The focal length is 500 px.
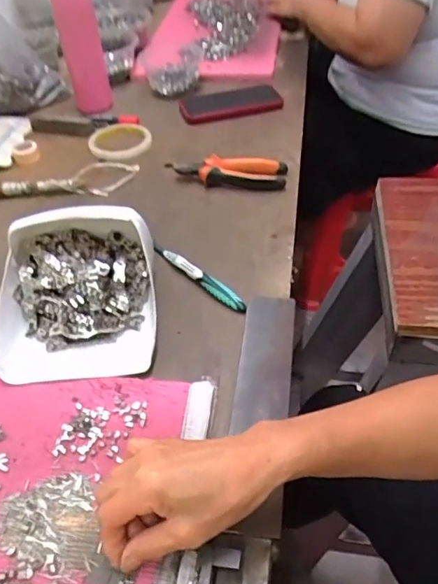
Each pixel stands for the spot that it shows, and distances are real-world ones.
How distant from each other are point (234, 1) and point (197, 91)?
0.561 metres

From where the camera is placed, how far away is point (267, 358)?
0.479m

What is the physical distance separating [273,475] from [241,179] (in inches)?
18.56

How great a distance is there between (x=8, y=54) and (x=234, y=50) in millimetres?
457

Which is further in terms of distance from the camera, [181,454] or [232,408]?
[232,408]

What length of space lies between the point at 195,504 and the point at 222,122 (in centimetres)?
66.0

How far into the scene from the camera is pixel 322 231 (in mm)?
1466

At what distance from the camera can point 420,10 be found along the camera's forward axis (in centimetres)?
111.7

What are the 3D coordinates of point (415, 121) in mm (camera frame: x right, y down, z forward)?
(441, -380, 1160)

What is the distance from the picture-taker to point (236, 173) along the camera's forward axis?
2.299ft

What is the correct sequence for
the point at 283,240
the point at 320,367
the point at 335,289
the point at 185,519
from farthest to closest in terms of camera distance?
the point at 320,367 > the point at 335,289 > the point at 283,240 > the point at 185,519

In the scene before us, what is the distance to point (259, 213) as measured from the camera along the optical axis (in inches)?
25.81

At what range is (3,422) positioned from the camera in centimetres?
43.0

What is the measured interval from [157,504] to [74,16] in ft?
2.531

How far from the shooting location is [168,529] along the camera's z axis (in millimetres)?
312

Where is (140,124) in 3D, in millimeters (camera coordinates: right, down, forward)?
(-126, -269, 832)

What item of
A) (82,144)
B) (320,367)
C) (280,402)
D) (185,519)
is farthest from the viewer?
(320,367)

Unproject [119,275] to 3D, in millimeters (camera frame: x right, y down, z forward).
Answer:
(-105, -16, 533)

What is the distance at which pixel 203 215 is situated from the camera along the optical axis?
64.3 centimetres

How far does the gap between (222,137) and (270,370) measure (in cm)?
47.0

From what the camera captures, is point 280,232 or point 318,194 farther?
point 318,194

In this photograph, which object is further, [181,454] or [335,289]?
[335,289]

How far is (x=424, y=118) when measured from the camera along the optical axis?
1151 mm
